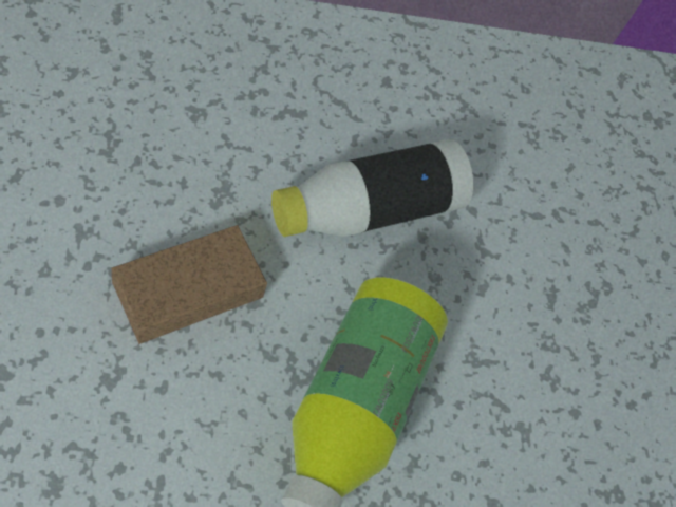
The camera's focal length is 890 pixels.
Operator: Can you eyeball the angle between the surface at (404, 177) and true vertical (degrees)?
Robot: Approx. 74 degrees
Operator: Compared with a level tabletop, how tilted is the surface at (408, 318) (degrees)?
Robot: Approx. 8 degrees
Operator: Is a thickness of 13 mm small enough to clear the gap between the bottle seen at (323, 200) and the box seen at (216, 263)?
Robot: Yes
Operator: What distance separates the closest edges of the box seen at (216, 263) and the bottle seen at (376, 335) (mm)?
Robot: Approx. 50 mm
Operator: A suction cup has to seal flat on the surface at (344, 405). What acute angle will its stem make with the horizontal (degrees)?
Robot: Approx. 75 degrees
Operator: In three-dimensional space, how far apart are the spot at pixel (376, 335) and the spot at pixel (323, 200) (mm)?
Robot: Approx. 100 mm
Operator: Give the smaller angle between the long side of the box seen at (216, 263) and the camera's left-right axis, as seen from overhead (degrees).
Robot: Approx. 27 degrees
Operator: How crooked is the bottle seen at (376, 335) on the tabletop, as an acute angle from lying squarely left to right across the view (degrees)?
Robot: Approx. 66 degrees
